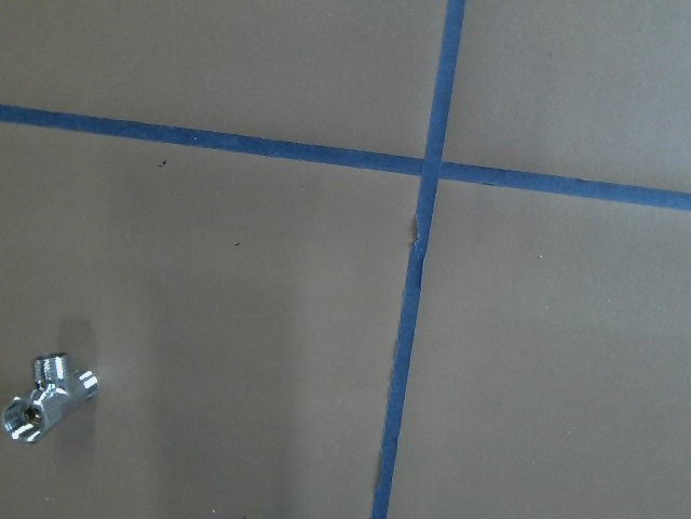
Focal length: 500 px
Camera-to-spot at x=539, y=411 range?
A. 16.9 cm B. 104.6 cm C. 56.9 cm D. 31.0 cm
D. 31.0 cm
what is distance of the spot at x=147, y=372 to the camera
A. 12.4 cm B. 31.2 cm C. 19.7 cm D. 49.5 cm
B. 31.2 cm
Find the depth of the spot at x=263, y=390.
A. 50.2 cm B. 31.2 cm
B. 31.2 cm
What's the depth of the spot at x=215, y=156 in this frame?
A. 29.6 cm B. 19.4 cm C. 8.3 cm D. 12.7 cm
A. 29.6 cm
